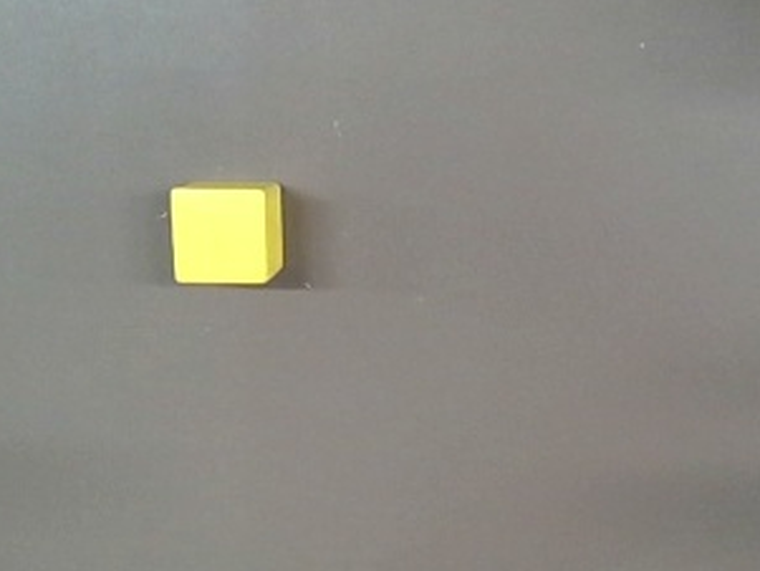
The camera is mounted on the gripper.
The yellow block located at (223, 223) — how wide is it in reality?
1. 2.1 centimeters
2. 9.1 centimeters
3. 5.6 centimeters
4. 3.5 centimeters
3. 5.6 centimeters
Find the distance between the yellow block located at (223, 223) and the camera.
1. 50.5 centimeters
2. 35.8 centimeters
1. 50.5 centimeters
